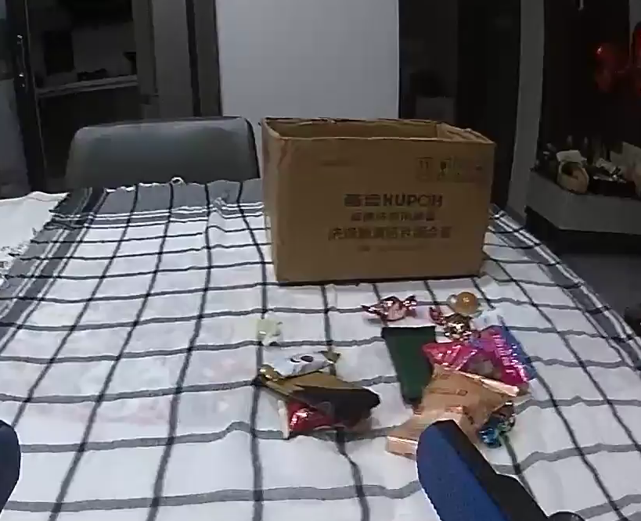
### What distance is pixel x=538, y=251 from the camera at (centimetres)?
62.4

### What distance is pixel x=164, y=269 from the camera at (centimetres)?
52.9

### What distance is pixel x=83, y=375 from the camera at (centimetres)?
35.1

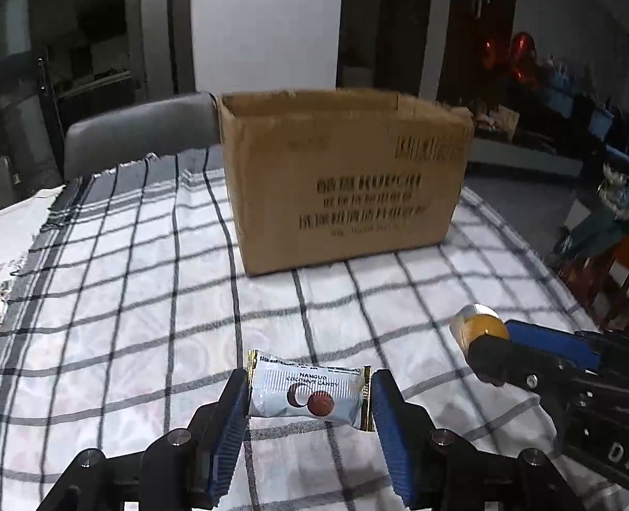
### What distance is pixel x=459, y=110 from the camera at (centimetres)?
204.2

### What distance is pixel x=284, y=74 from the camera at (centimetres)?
120.4

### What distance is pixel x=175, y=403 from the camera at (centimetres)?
20.6

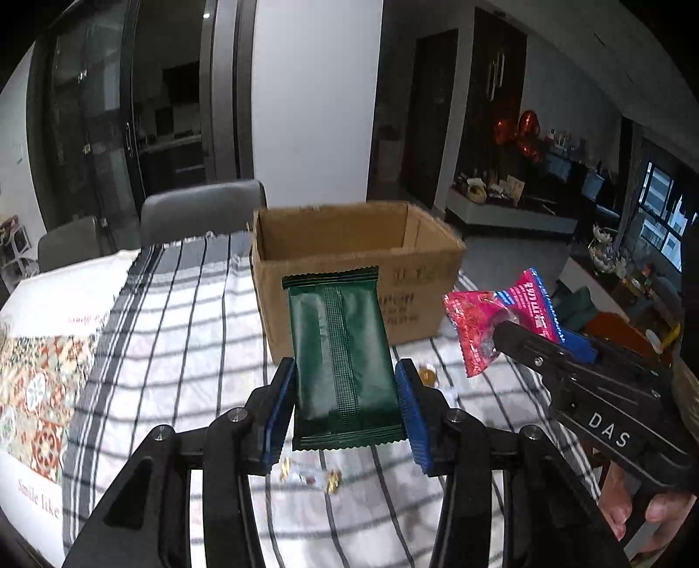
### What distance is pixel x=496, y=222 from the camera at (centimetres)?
217.8

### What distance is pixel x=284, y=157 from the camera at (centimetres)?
118.2

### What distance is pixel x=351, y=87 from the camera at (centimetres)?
100.3

